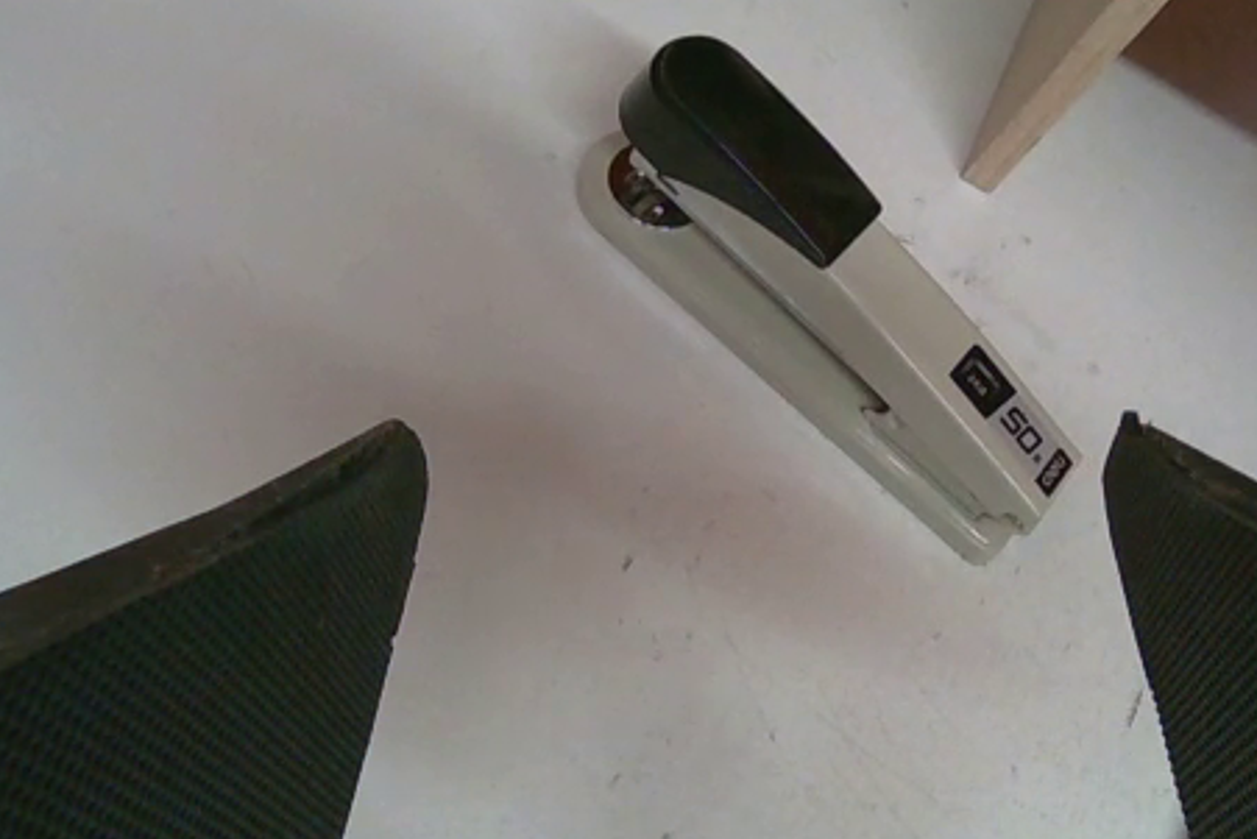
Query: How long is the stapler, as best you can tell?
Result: Roughly 5.6 inches at its longest.
